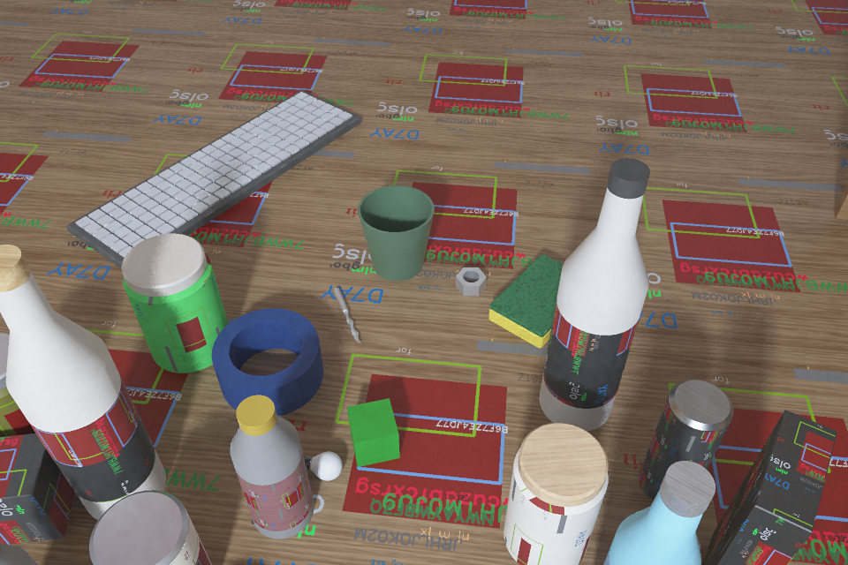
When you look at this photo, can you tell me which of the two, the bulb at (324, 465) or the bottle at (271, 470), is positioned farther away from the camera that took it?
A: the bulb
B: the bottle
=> A: the bulb
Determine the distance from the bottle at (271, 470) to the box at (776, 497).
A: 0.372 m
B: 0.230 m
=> A: 0.372 m
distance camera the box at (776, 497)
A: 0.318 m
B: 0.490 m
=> B: 0.490 m
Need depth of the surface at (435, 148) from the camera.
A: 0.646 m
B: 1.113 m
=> B: 1.113 m
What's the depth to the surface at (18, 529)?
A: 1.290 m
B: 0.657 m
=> B: 0.657 m
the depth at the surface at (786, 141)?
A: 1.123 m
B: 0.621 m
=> A: 1.123 m
